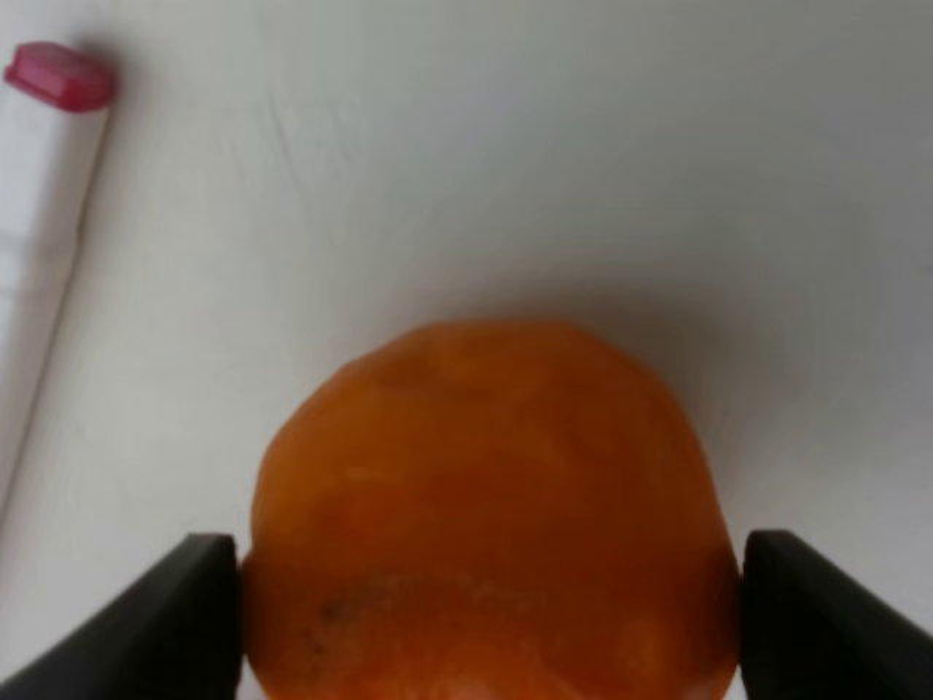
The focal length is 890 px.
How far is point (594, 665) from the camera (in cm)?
10.4
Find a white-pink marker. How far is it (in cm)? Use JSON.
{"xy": [37, 219], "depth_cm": 14.3}
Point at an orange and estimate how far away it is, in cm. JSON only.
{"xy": [481, 511], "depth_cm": 10.5}
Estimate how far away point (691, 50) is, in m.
0.13
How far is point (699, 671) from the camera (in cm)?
10.9
